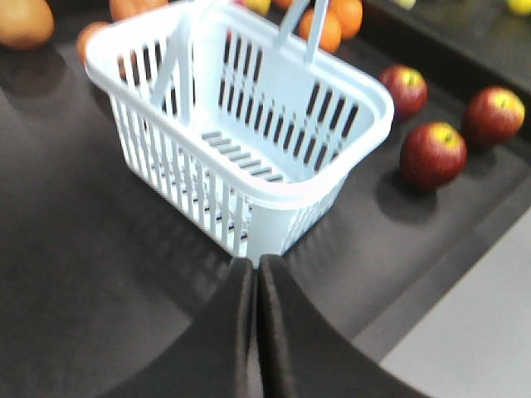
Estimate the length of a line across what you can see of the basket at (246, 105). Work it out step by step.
True span ≈ 23.9 cm
Opposite edges: (140, 176), (326, 53)
Span in the image = √((326 − 140)² + (176 − 53)²) = 223 px
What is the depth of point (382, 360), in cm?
34.6
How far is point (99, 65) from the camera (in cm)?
37.3
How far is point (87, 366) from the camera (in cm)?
34.1
